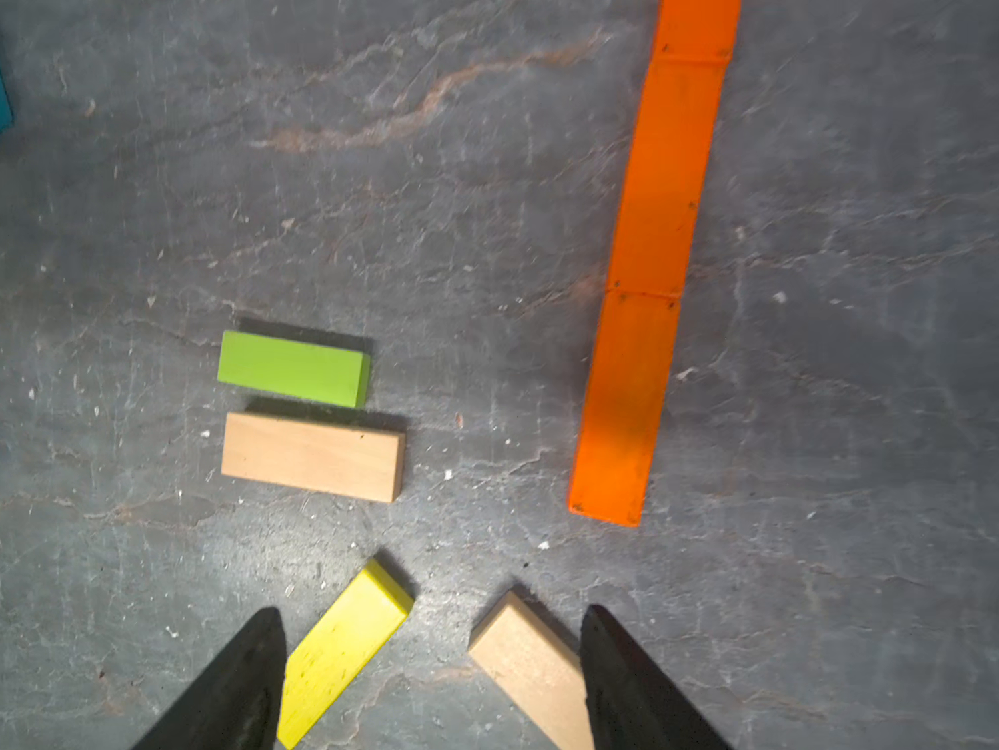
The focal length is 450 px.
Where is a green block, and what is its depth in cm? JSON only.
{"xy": [318, 373], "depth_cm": 21.9}
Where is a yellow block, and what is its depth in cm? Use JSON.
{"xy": [371, 607], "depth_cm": 21.1}
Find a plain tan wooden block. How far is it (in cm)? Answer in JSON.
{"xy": [282, 452], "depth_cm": 22.0}
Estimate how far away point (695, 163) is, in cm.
18.5
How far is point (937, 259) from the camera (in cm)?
18.2
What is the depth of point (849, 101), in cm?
18.9
